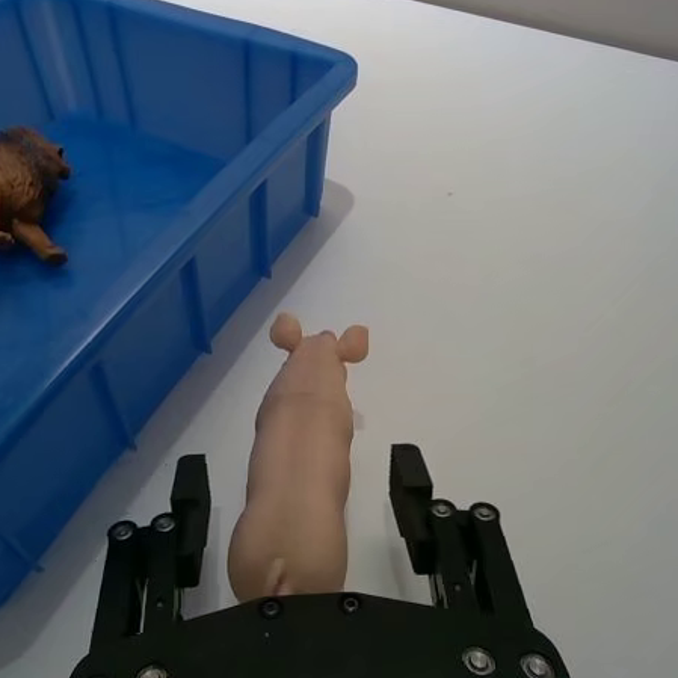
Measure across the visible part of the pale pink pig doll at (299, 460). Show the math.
Actual span: about 2.7 cm
Opposite edges: (251, 456), (350, 465)
Apparent span = sqrt((350 - 251)^2 + (465 - 456)^2) = 99 px
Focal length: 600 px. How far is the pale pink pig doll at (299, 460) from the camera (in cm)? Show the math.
Distance from the camera = focal length * actual span / apparent span = 600 * 2.7 / 99 = 16.4 cm
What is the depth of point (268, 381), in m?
0.232
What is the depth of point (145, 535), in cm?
14.4
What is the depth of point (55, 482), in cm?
17.1
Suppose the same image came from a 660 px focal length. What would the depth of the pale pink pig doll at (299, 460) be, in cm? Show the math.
Distance from the camera = focal length * actual span / apparent span = 660 * 2.7 / 99 = 18.0 cm
